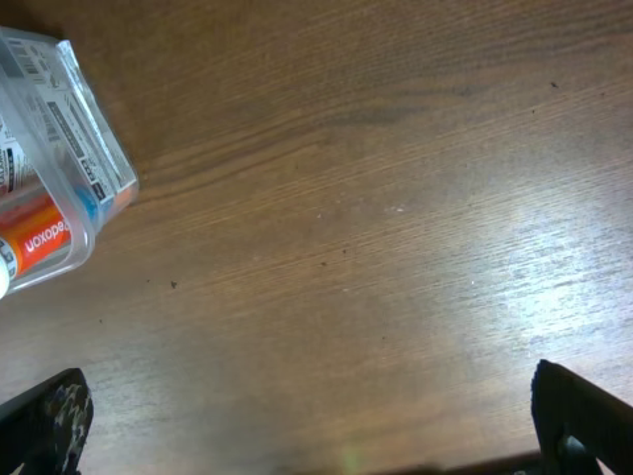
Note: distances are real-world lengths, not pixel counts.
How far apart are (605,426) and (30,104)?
24.3cm

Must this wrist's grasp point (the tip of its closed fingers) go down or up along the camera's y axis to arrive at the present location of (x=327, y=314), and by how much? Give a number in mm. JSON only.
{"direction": "down", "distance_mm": 25}

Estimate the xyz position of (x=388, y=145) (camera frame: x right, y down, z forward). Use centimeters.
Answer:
(4.7, -6.0, 28.3)

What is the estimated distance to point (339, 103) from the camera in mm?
273

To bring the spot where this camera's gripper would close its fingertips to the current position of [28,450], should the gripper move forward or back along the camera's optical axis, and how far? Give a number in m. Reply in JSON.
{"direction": "back", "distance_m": 0.029}

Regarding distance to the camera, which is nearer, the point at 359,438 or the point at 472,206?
the point at 472,206

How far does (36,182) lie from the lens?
21.6 cm

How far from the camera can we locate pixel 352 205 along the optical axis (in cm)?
29.8

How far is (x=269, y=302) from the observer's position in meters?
0.327

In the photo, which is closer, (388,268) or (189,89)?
(189,89)

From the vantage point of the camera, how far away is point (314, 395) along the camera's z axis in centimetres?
36.0

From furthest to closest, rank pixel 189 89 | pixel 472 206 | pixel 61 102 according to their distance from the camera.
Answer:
pixel 472 206 > pixel 189 89 > pixel 61 102

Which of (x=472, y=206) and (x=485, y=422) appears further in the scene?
(x=485, y=422)

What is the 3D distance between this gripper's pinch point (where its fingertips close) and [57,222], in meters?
0.172

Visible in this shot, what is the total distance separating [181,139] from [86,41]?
82mm

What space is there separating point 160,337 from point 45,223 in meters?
0.165

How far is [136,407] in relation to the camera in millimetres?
368

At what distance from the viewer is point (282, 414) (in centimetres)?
36.8

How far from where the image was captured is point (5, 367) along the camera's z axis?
0.355 m

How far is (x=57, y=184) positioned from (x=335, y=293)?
0.199 metres

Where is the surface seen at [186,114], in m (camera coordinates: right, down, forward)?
(-0.085, -0.081, 0.276)

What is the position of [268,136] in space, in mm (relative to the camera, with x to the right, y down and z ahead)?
(-32, -67, 281)

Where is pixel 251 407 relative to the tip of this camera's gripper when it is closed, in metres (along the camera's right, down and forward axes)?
(-0.051, 0.111, 0.271)

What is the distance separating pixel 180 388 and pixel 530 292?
0.952 feet

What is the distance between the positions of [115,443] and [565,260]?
40.9cm

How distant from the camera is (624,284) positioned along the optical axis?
0.318 metres

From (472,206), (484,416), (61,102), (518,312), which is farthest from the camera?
(484,416)
